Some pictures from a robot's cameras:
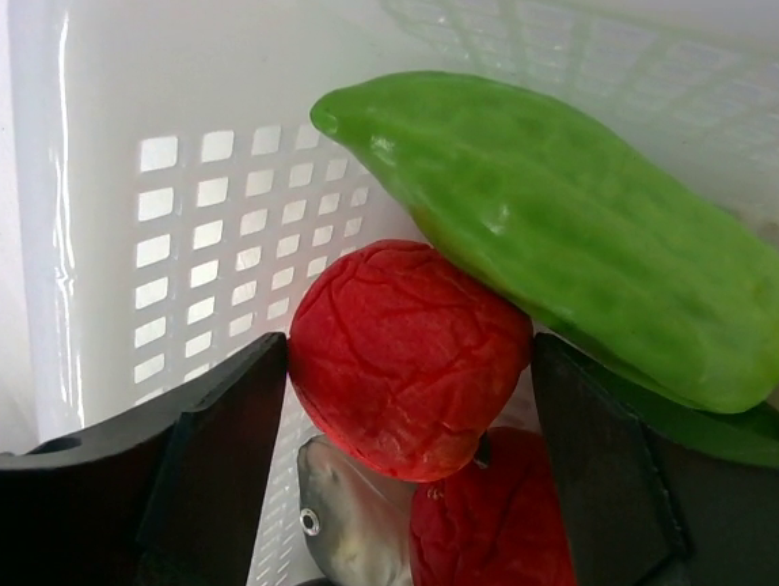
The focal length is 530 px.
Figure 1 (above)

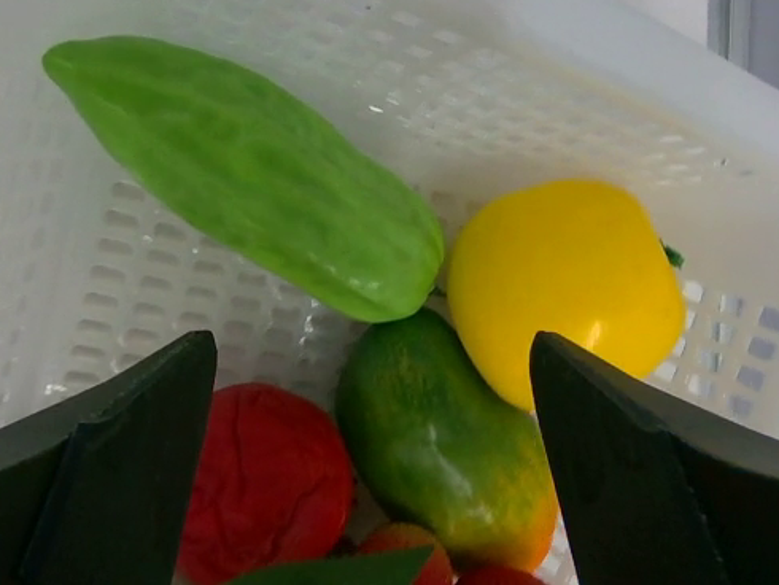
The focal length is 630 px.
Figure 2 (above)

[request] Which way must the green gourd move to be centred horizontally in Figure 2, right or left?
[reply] right
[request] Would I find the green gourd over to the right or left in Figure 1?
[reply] right
